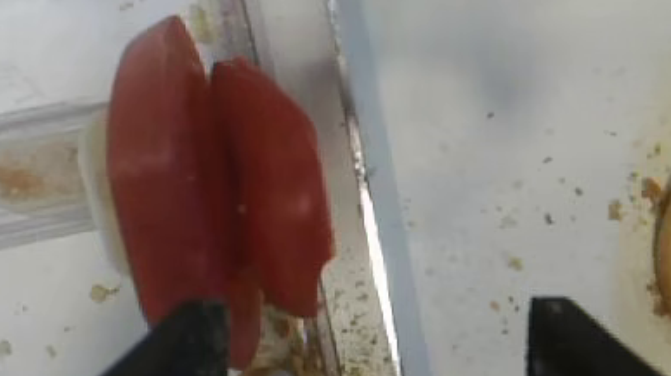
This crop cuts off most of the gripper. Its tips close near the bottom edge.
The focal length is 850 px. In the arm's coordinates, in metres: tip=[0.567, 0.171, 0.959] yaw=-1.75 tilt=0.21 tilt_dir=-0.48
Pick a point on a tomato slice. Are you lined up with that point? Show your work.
Tomato slice: at (267, 130)
Spot straight below the gripper: (342, 183)
Gap right in the picture ≈ -0.018 m
Gap up in the picture ≈ 0.025 m
Picture right, in the arm's axes = (cos(yaw), sin(yaw)) = (cos(-1.75), sin(-1.75)) = (-0.178, -0.984)
Picture up, in the arm's axes = (-sin(yaw), cos(yaw)) = (0.984, -0.178)
Move = gap right · picture right + gap up · picture up = -0.018 · (-0.178, -0.984) + 0.025 · (0.984, -0.178) = (0.028, 0.013) m
New position = tip + move = (0.567, 0.171) + (0.028, 0.013) = (0.595, 0.184) m
Length of the move = √(0.028² + 0.013²) = 0.031 m
Lined up (within 0.02 m)? 0.031 ≥ 0.02, so no
